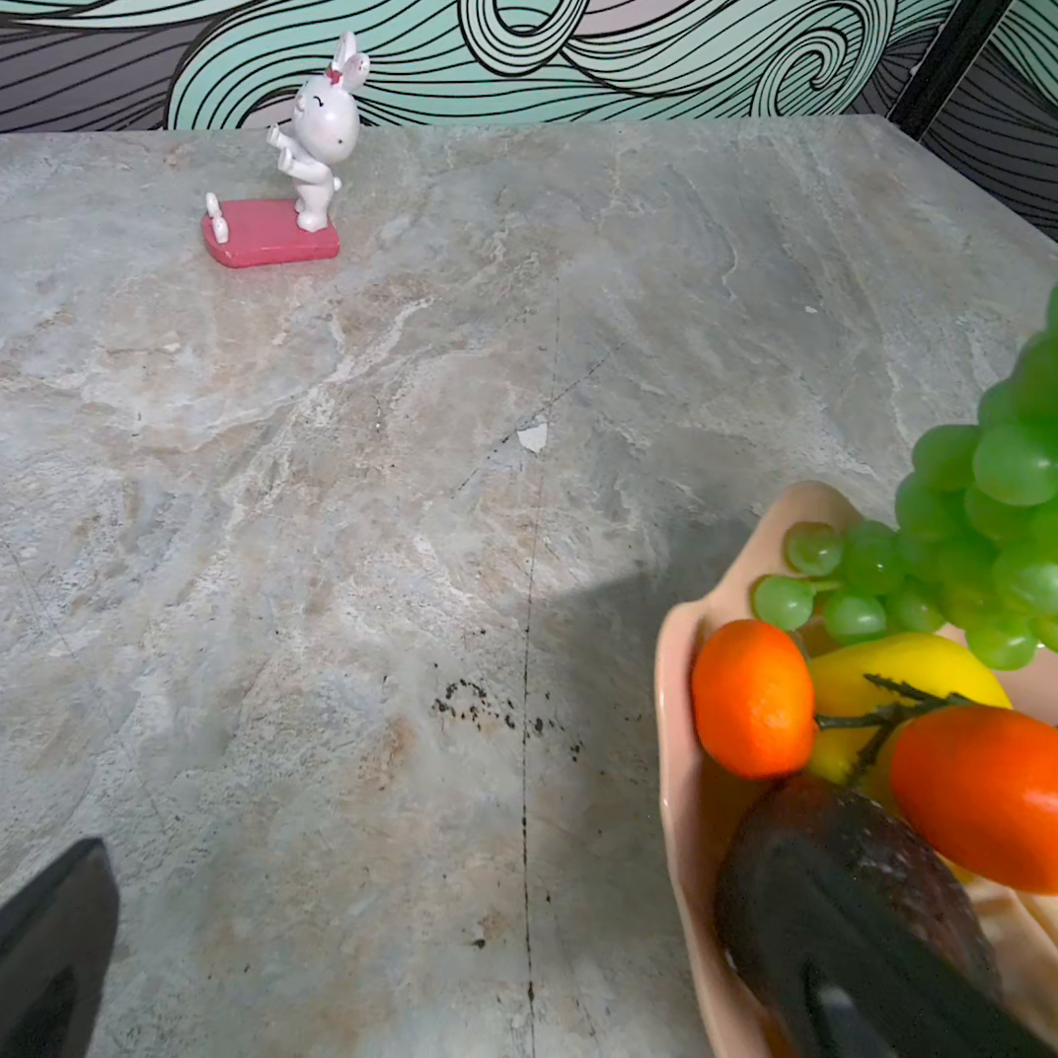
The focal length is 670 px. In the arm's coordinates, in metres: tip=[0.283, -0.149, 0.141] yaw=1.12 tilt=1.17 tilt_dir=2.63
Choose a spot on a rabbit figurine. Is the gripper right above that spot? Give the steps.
Rabbit figurine: at (322, 138)
Spot straight below the gripper: (366, 981)
Gap right in the picture ≈ -0.047 m
Gap up in the picture ≈ 0.341 m
Picture right, in the arm's axes = (cos(yaw), sin(yaw)) = (cos(1.12), sin(1.12)) = (0.436, 0.900)
Picture up, in the arm's axes = (-sin(yaw), cos(yaw)) = (-0.900, 0.436)
Move = gap right × picture right + gap up × picture up = -0.047 × (0.436, 0.900) + 0.341 × (-0.900, 0.436) = (-0.327, 0.106) m
Goal = tip + move = (0.283, -0.149) + (-0.327, 0.106) = (-0.044, -0.043) m
Distance to move = √((-0.327)² + 0.106²) = 0.344 m
Lined up (within 0.02 m)? 0.344 ≥ 0.02, so no
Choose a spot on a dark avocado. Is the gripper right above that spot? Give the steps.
Dark avocado: at (868, 842)
Spot straight below the gripper: (366, 981)
Gap right in the picture ≈ 0.110 m
Gap up in the picture ≈ 0.016 m
Picture right, in the arm's axes = (cos(yaw), sin(yaw)) = (cos(1.12), sin(1.12)) = (0.436, 0.900)
Picture up, in the arm's axes = (-sin(yaw), cos(yaw)) = (-0.900, 0.436)
Move = gap right × picture right + gap up × picture up = 0.110 × (0.436, 0.900) + 0.016 × (-0.900, 0.436) = (0.034, 0.106) m
Goal = tip + move = (0.283, -0.149) + (0.034, 0.106) = (0.317, -0.043) m
Distance to move = √(0.034² + 0.106²) = 0.111 m
Lined up (within 0.02 m)? 0.111 ≥ 0.02, so no
